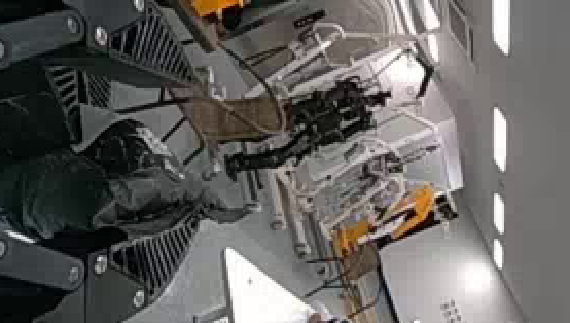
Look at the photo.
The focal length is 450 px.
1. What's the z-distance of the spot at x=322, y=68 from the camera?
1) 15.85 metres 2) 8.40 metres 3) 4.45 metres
3
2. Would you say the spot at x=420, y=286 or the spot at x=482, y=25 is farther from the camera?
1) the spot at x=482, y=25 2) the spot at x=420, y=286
2
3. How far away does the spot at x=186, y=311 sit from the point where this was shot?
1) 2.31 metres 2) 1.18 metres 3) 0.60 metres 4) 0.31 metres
1
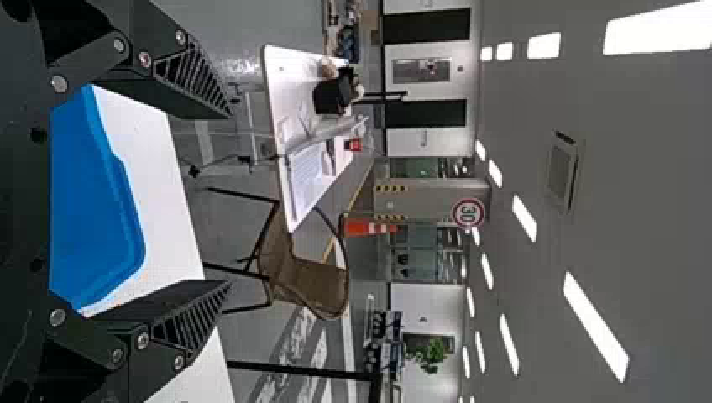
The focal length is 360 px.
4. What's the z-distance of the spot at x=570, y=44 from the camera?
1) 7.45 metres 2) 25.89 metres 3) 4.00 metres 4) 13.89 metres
3
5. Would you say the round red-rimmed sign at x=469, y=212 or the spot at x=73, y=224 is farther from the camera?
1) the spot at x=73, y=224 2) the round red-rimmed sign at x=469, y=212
2
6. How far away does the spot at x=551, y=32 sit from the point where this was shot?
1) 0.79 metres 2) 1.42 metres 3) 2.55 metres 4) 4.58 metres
4
